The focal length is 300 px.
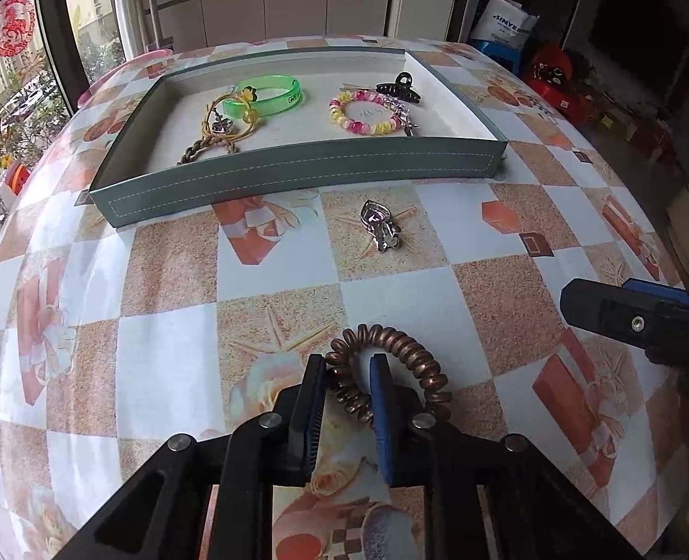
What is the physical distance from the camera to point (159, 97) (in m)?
0.235

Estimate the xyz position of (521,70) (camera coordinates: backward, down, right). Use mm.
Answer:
(-1259, -1287, 1071)

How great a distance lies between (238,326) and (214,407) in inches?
1.62

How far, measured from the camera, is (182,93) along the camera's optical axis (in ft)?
0.858

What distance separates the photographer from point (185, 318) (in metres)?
0.139

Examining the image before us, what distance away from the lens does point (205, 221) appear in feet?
0.560

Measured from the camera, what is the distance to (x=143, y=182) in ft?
0.472

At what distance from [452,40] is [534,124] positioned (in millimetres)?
1322

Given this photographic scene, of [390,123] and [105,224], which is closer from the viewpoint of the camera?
[105,224]

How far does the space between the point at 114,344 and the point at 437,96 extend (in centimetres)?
33.2

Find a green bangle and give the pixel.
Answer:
(270, 96)

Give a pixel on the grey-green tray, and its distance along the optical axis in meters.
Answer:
[296,180], 0.179 meters

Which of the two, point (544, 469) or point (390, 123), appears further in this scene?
point (390, 123)

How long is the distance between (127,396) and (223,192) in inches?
5.16

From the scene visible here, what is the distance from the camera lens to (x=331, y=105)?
0.739 ft

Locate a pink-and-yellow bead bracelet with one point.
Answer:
[367, 115]

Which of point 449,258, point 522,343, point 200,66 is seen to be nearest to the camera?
point 522,343

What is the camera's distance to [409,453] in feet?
0.218

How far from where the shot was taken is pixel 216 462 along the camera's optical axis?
2.49 inches

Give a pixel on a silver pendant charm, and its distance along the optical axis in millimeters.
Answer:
[379, 223], 169 millimeters

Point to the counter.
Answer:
(179, 264)

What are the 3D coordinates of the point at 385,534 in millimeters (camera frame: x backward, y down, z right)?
(-93, 108, 17)

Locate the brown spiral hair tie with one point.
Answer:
(392, 367)
